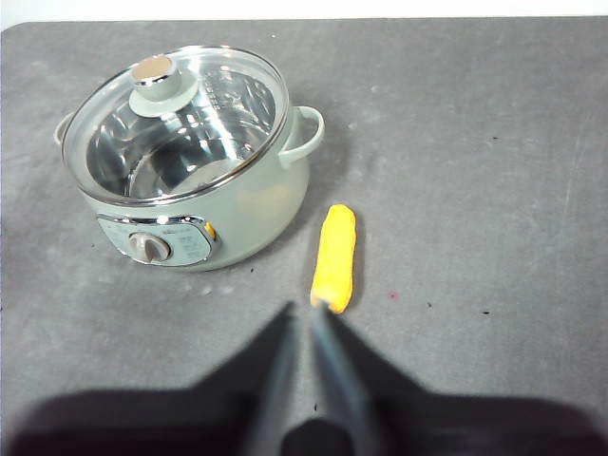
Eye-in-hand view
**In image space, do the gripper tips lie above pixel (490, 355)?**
Yes.

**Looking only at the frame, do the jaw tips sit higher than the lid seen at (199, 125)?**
No.

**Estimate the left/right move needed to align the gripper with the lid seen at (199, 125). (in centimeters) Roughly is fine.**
14 cm left.

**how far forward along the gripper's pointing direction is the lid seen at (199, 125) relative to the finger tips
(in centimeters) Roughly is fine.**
42 cm.

